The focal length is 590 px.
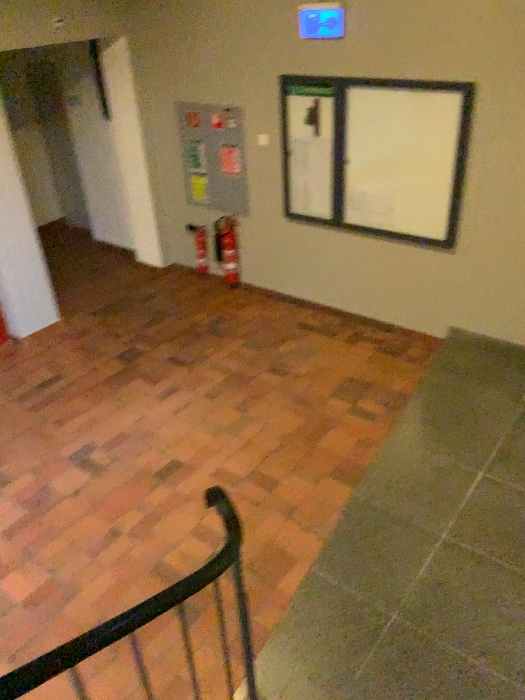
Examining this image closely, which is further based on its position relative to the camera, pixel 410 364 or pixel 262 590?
pixel 410 364

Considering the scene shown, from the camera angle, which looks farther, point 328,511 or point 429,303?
point 429,303

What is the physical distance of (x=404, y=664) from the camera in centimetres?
245

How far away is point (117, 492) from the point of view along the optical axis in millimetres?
3584

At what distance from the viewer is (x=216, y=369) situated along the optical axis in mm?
4691

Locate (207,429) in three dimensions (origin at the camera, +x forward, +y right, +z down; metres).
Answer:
(4.06, -0.37, 0.60)

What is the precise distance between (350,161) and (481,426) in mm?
2255

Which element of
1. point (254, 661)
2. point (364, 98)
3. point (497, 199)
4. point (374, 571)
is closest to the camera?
point (254, 661)

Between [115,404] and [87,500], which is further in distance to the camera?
[115,404]

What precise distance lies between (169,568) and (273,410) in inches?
56.4

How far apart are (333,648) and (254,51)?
429cm

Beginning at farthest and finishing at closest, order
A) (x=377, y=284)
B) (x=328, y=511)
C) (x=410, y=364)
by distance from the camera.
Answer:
(x=377, y=284), (x=410, y=364), (x=328, y=511)

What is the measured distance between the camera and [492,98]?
3740 millimetres

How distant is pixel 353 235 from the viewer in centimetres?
489

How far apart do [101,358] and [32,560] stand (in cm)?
204

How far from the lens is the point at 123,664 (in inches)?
103

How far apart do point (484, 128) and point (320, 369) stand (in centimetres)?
203

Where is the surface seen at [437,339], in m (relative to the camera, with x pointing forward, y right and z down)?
(4.76, 1.43, -0.03)

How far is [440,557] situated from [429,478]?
545 millimetres

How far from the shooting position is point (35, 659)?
2705 millimetres

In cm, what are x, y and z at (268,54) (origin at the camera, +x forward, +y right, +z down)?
(464, 5, -227)

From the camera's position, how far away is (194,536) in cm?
326

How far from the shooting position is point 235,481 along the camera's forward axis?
3.62 m
